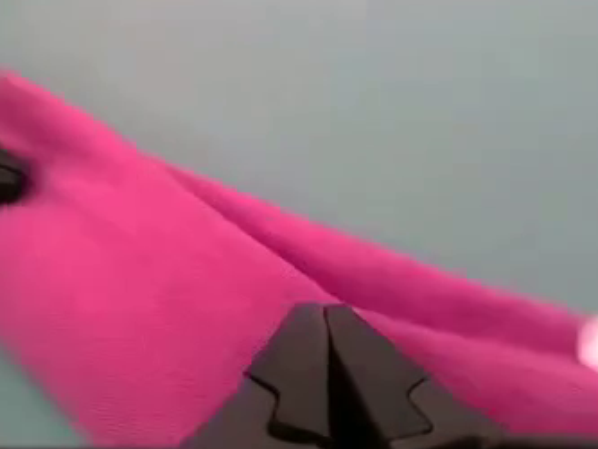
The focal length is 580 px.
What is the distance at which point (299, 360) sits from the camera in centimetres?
7.9

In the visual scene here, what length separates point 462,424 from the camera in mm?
63

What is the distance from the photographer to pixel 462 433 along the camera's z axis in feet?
0.200

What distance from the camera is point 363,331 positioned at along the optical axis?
0.091 meters

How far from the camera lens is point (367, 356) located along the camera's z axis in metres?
0.081

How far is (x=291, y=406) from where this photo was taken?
0.219ft
